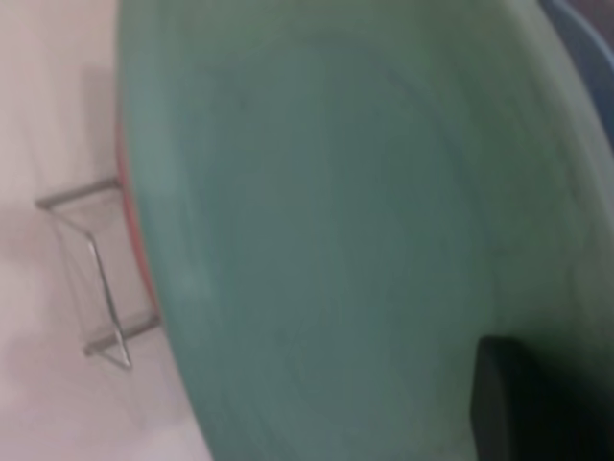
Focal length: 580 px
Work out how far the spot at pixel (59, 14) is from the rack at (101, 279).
14.9 cm
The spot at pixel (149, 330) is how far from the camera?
35.5 cm
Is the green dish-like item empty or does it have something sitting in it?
It looks empty, with just its bare surface showing.
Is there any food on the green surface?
No, there's no food on it.
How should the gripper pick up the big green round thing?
Pinch it gently by the rim and keep it steady so it doesn't knock the items next to it.
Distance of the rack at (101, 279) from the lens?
34.0 cm
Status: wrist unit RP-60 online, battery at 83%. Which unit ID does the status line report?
RP-60
